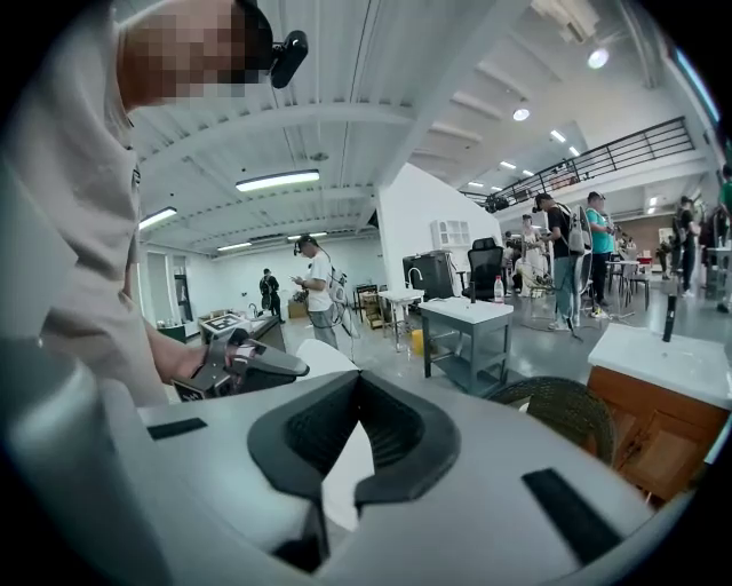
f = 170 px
How much more distant than pixel (237, 350) is pixel (424, 213)?
roughly 3.43 meters
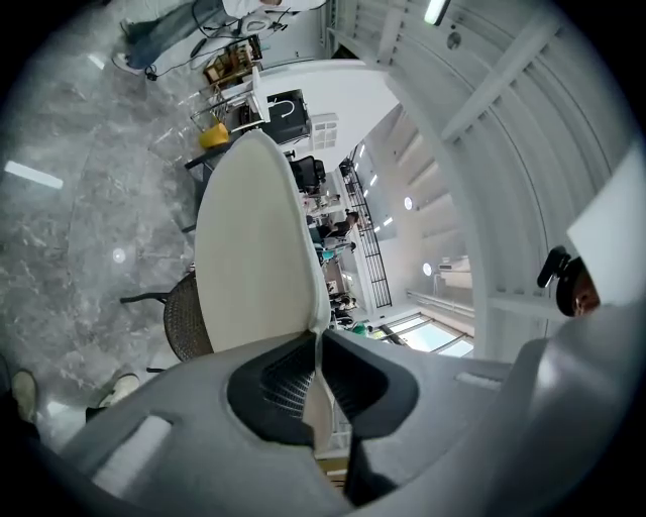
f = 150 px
How much more distant than pixel (201, 182) is pixel (319, 116)?
roughly 1.65 meters
